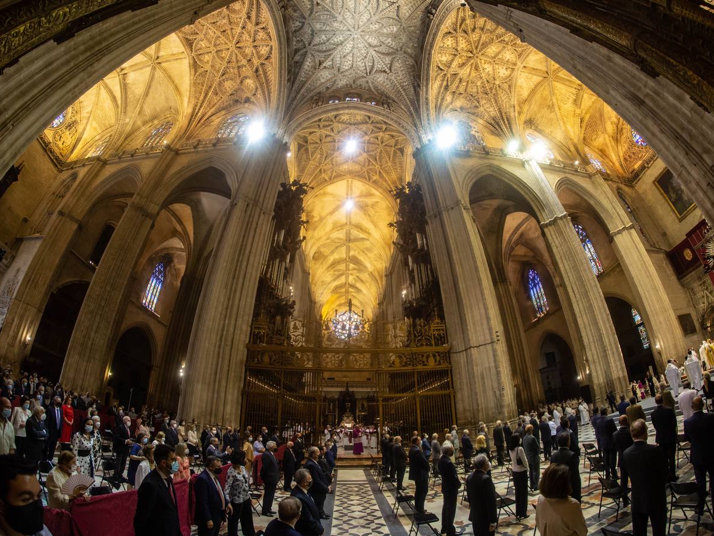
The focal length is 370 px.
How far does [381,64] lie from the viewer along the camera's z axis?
18.8 meters

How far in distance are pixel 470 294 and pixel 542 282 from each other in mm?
12175

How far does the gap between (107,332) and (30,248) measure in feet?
16.9

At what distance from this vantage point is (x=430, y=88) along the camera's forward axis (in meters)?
18.0

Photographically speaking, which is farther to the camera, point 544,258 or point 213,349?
point 544,258

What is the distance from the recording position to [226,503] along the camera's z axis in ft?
13.0

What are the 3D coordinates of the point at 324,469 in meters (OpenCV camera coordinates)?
(-0.57, 3.58, 6.61)

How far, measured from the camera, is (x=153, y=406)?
56.8 feet

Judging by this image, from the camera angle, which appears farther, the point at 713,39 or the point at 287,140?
the point at 287,140

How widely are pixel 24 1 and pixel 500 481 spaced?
10658mm

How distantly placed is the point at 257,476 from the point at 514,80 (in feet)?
64.6

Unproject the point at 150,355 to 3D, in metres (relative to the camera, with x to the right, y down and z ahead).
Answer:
(-11.93, 5.09, 21.77)

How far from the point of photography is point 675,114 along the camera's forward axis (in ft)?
19.1

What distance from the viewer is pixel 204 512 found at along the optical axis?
3349 mm

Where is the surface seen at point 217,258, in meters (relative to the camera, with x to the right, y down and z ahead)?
(-4.86, -0.35, 13.07)

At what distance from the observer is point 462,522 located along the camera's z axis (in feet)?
16.6

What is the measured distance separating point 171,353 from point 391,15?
1901 cm

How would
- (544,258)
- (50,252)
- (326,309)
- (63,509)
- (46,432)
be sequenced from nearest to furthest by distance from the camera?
(63,509)
(46,432)
(50,252)
(544,258)
(326,309)

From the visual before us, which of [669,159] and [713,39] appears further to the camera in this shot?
[669,159]

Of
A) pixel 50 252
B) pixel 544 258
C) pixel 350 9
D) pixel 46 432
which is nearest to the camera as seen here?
pixel 46 432

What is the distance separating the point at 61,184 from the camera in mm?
15948

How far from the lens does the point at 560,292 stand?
48.4ft

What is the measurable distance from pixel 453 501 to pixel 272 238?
15004 mm
